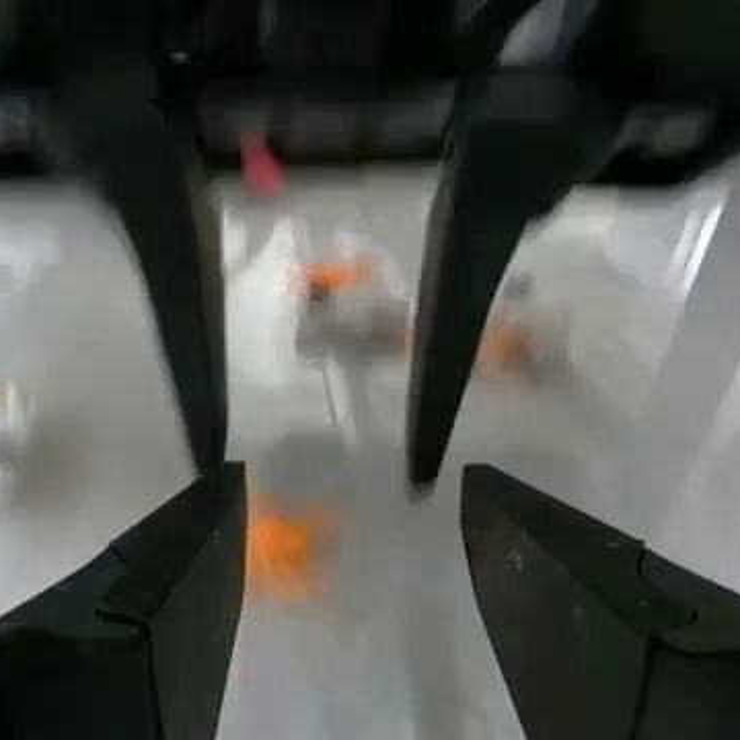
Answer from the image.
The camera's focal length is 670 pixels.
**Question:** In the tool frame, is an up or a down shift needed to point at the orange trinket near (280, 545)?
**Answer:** Down.

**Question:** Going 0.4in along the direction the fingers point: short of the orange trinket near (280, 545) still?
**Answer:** Yep.

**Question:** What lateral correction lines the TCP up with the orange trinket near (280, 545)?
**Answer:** Left: 0.5in.

